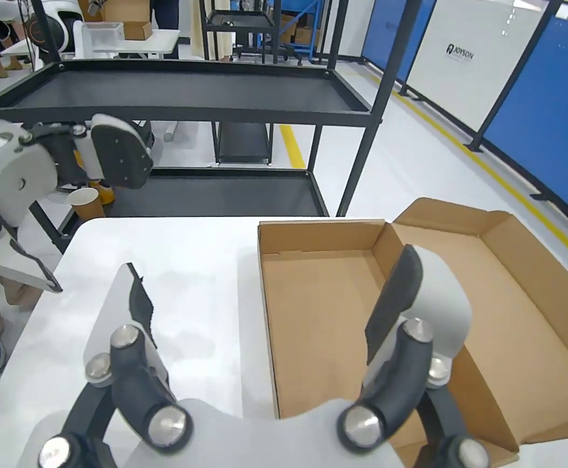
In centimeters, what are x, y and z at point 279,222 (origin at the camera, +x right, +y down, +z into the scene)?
(-0.9, -1.5, 39.4)

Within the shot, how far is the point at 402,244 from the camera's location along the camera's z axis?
0.377 m

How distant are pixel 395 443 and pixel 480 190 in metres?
1.650

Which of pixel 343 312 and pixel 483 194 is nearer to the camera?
pixel 343 312

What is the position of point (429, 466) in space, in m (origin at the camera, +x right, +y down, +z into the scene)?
(0.037, 0.059, 0.063)

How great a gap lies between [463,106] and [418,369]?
8.434 feet

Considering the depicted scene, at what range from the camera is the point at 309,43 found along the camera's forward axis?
284.1 centimetres

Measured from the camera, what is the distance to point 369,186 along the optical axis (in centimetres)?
135.4

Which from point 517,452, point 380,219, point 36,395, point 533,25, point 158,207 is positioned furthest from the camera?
point 533,25

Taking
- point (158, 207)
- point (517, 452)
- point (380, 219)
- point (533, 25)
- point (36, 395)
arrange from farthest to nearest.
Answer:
point (533, 25)
point (158, 207)
point (380, 219)
point (36, 395)
point (517, 452)

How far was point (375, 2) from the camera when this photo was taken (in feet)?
9.400

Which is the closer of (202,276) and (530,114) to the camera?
(202,276)

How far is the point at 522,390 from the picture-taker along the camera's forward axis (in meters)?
0.266

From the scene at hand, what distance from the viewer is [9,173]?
0.492 ft

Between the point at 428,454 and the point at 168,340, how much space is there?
31.7cm

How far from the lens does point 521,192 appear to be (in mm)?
1523

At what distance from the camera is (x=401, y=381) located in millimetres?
67

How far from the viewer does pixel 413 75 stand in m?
2.478

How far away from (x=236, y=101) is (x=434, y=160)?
1590 millimetres

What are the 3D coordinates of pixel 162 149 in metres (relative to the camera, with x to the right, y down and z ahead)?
(-0.748, -0.510, 1.542)

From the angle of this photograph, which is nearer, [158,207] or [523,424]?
[523,424]

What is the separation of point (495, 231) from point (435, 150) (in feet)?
5.255

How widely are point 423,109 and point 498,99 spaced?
2.254 feet
